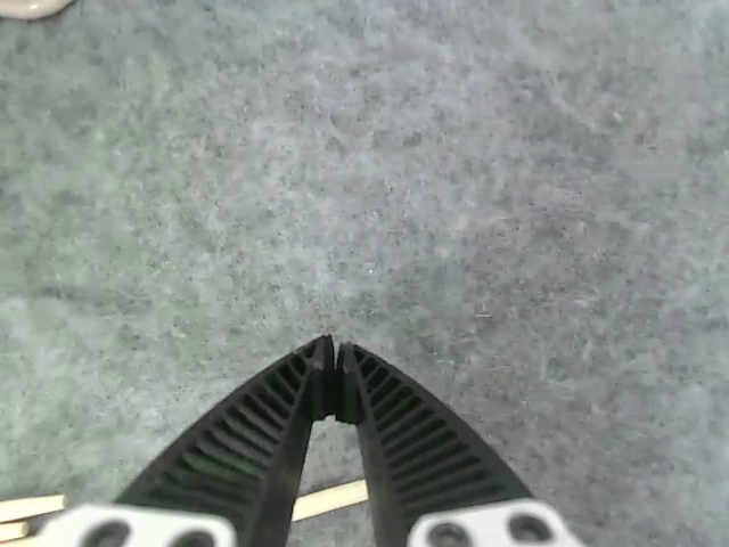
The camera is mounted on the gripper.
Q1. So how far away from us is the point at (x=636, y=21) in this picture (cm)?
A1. 16.0cm

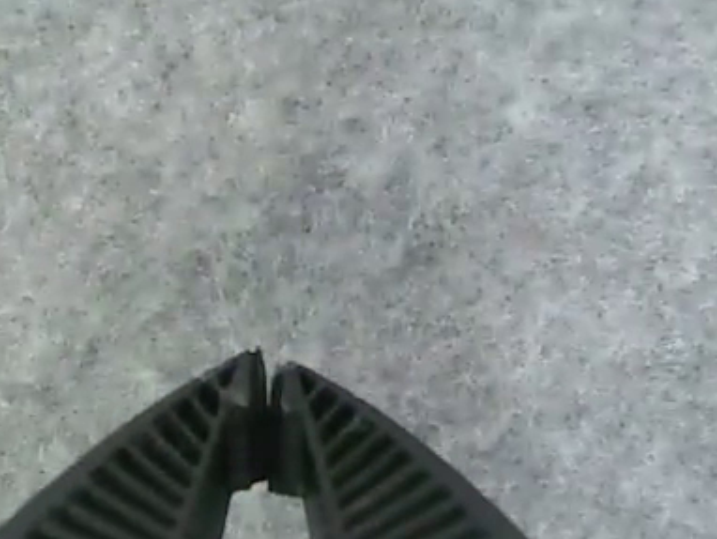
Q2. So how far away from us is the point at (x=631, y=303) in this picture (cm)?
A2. 14.5cm

